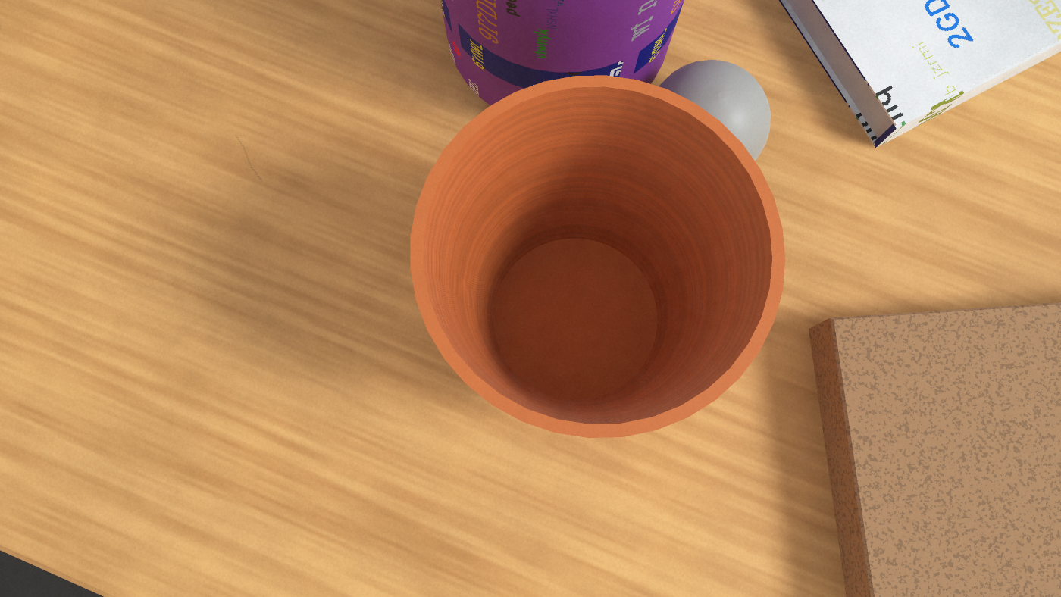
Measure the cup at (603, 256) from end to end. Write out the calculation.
True span ≈ 8.6 cm
Edges: (410, 256), (784, 256)
Span in pixels = 784 − 410 = 374 px
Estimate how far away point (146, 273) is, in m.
0.282
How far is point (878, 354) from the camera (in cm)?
25.6
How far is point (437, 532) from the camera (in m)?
0.265
